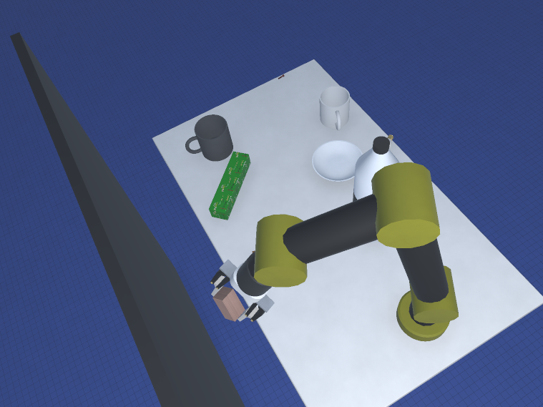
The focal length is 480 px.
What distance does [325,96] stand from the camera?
4.255ft

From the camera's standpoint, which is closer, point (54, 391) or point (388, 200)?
point (388, 200)

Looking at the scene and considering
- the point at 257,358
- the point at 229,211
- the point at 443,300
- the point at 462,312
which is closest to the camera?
the point at 443,300

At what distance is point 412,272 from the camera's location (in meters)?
0.758

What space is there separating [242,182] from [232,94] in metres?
1.307

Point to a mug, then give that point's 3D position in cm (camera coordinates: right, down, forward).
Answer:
(209,131), at (-16.9, -19.4, 130.5)

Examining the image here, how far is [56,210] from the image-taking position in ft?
7.127

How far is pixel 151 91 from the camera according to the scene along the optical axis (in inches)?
99.14

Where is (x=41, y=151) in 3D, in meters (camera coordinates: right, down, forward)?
(-1.135, -0.255, 2.371)

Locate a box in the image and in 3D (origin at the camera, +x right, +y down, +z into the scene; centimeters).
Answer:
(230, 186), at (-10.3, -4.3, 119.2)

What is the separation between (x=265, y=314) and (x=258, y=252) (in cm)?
37.4

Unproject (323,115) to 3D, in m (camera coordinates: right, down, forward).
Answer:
(0.138, -0.235, 1.285)

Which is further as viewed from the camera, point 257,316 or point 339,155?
point 339,155

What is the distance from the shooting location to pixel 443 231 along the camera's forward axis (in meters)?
1.110

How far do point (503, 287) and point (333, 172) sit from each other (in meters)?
0.468

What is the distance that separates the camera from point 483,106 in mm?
2233

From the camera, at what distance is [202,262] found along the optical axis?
77.00 inches

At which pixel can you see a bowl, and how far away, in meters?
(336, 160), 1.243 meters

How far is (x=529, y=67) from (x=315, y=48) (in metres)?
1.052

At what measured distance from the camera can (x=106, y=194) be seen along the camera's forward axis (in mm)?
966
